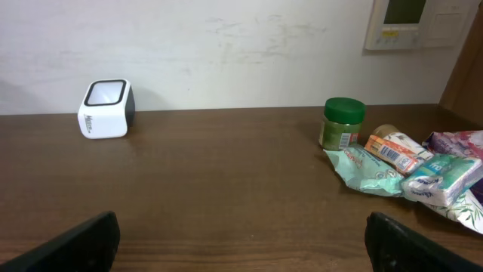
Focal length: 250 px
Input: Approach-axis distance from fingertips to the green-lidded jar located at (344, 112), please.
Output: roughly 30.9 cm
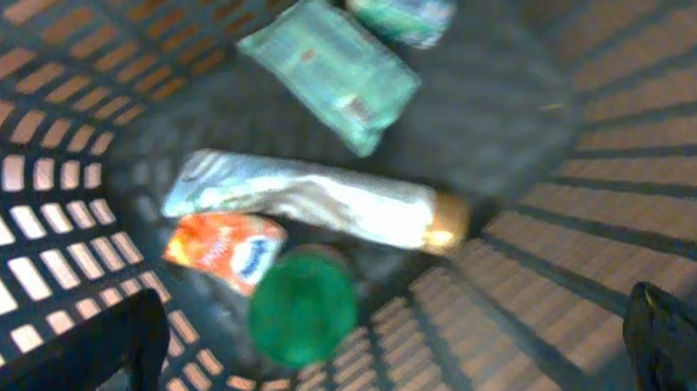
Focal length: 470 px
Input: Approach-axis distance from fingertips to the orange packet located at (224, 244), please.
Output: roughly 20.2 cm
